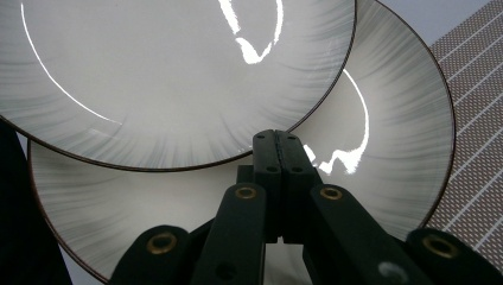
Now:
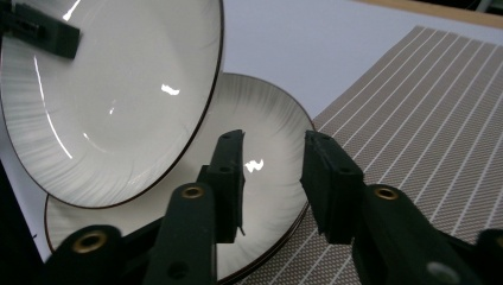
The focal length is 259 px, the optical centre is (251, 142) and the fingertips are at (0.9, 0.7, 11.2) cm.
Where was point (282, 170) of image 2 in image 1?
[378, 134]
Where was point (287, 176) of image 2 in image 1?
[386, 145]
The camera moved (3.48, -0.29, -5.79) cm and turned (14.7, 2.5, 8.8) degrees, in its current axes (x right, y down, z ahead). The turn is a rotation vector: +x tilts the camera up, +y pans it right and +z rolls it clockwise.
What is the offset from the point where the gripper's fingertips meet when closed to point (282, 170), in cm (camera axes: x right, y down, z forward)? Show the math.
Same point in image 1: (378, 134)
Lens distortion: small
With the camera's turn undone = (378, 134) rotated by (-14.7, -2.5, -8.8) degrees = (369, 182)
Disparity in x = 369 - 282 = 87 px
Pixels from centre = 369 - 251 = 118 px
Depth = (focal length · move right - pixels from centre · move ahead) / disparity = (259 · 3.48 - 118 · (-5.79)) / 87 = (901.32 - (-683.22)) / 87 = 1584.54 / 87 = 18.2 cm
Right of the camera = (x - centre x) · depth / focal length = (282 - 251) · 18.2 / 259 = 2.2 cm
Down from the camera = (y - centre y) · depth / focal length = (170 - 142) · 18.2 / 259 = 2.0 cm
Offset = (right, down, depth) - fingertips = (2.2, 2.0, 18.2) - (0.9, 0.7, 11.2) = (1.3, 1.3, 7.0) cm
Would closing now pinch that exact spot? no
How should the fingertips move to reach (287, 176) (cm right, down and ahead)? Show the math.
Same point in image 1: (386, 145)
Lens distortion: small
With the camera's turn undone = (386, 145) rotated by (-14.7, -2.5, -8.8) degrees = (379, 192)
Disparity in x = 379 - 287 = 92 px
Pixels from centre = 379 - 251 = 128 px
Depth = (focal length · move right - pixels from centre · move ahead) / disparity = (259 · 3.48 - 128 · (-5.79)) / 92 = (901.32 - (-741.12)) / 92 = 1642.44 / 92 = 17.9 cm
Right of the camera = (x - centre x) · depth / focal length = (287 - 251) · 17.9 / 259 = 2.5 cm
Down from the camera = (y - centre y) · depth / focal length = (176 - 142) · 17.9 / 259 = 2.3 cm
Offset = (right, down, depth) - fingertips = (2.5, 2.3, 17.9) - (0.9, 0.7, 11.2) = (1.6, 1.6, 6.7) cm
Would closing now pinch that exact spot? no
